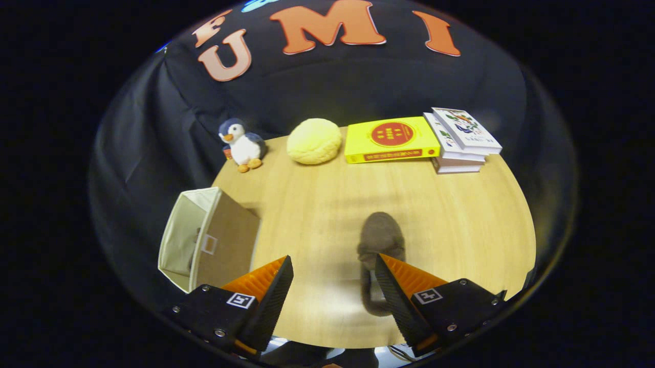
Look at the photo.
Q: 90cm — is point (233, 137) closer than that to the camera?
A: yes
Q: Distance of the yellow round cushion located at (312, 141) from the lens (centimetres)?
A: ~43.7cm
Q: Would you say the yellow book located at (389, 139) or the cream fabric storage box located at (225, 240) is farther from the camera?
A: the yellow book
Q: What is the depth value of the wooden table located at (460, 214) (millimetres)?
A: ~306mm
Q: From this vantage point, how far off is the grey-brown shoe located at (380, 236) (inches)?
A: ~10.7in
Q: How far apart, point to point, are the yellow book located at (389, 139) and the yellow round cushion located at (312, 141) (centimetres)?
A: ~21.6cm
